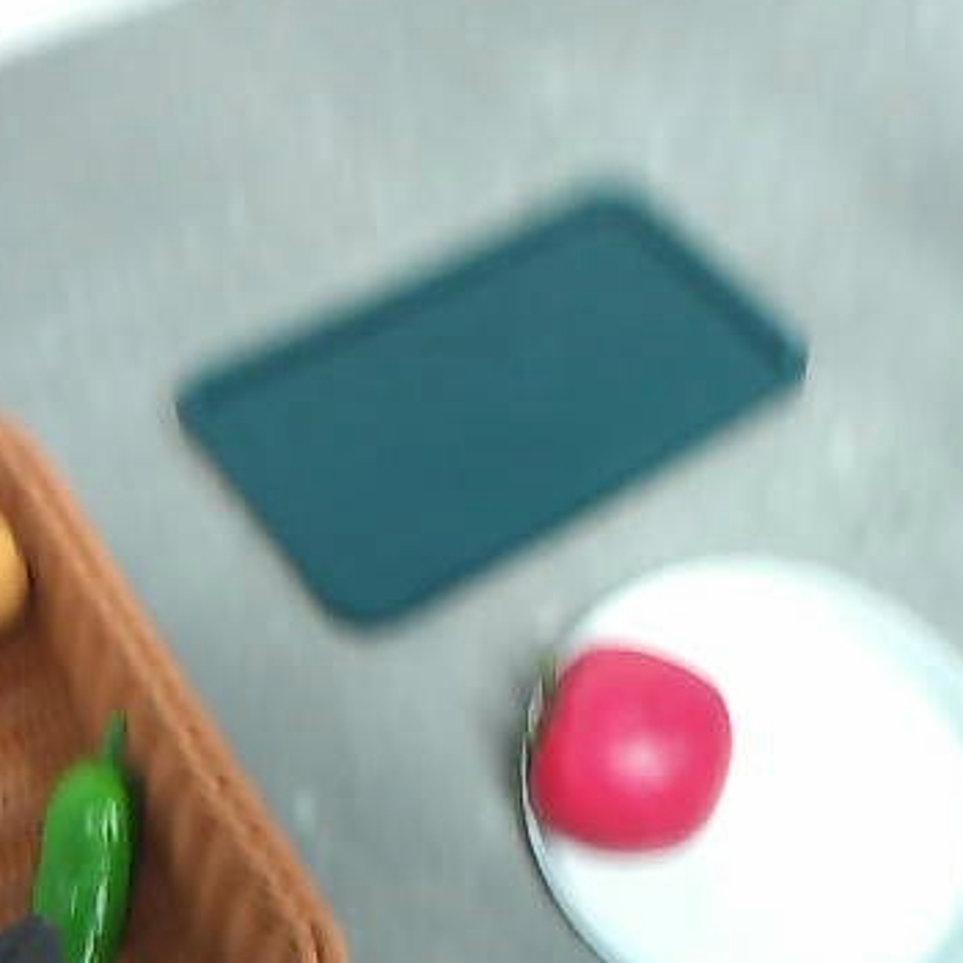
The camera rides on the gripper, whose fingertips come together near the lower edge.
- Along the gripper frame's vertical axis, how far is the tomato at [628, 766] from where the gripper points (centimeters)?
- Down by 11.4 cm
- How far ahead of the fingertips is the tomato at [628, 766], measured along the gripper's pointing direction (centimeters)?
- 27.4 cm
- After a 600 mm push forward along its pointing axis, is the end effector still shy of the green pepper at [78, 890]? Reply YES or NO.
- NO
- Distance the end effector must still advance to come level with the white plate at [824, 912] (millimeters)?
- 289 mm
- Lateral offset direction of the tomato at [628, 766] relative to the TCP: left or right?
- Right
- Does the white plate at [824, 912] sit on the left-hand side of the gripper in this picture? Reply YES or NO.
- NO
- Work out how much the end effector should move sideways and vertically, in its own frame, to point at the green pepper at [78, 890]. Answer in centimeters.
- Left by 14.8 cm; down by 14.8 cm
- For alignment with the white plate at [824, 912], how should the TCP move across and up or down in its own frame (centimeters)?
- Right by 10.6 cm; down by 18.0 cm
